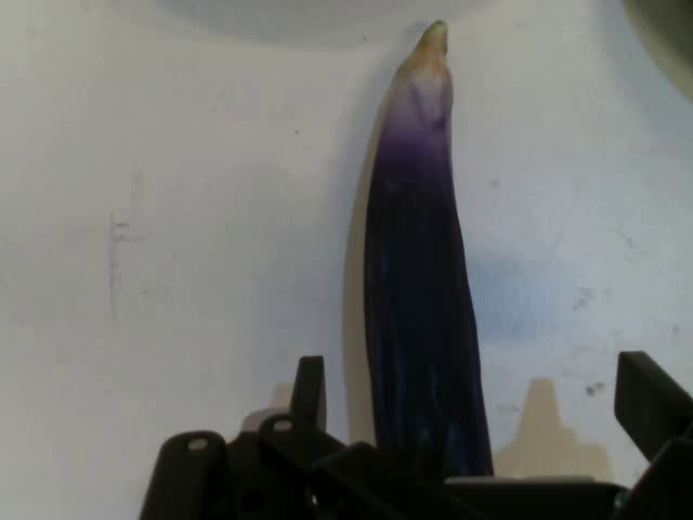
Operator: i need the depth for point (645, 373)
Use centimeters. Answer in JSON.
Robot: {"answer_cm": 15.1}
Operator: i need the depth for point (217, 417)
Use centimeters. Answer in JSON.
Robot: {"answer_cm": 24.9}
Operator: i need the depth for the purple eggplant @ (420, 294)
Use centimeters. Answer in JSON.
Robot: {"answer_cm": 22.4}
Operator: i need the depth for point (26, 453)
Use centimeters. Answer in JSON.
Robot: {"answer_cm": 25.2}
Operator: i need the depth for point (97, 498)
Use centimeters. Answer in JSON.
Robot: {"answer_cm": 24.7}
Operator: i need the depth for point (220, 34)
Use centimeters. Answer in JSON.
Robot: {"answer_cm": 27.8}
